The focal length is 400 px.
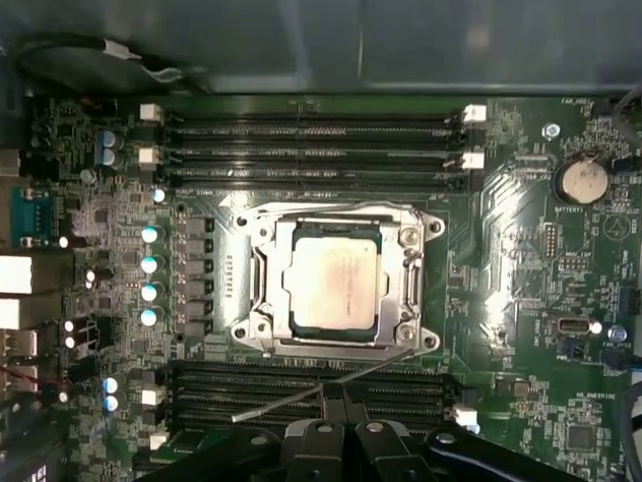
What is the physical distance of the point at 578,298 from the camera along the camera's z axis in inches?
7.62

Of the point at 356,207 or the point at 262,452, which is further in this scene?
the point at 356,207

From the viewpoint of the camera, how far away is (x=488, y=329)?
197 mm

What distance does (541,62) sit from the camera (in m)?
0.162

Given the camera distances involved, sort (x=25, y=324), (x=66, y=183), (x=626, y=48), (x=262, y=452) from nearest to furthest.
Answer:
1. (x=262, y=452)
2. (x=626, y=48)
3. (x=25, y=324)
4. (x=66, y=183)

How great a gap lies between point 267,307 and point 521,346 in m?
0.126

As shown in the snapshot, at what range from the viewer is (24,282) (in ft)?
0.598

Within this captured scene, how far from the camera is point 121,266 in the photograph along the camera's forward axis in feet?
0.686

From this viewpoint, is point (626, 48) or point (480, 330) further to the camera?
point (480, 330)

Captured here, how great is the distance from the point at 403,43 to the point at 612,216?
13.1 cm

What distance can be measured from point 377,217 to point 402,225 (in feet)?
0.042

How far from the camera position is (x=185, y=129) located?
202 mm

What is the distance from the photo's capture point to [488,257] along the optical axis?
19.6cm

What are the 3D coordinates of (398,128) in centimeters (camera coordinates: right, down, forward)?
(3.7, -5.4, 19.5)

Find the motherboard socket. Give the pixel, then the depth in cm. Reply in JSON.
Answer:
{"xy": [336, 282], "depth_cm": 19.4}

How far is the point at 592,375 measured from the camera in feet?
0.636

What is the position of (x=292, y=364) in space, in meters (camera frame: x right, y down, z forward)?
(-0.015, 0.063, 0.203)

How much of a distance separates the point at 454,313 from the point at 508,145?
0.085 meters
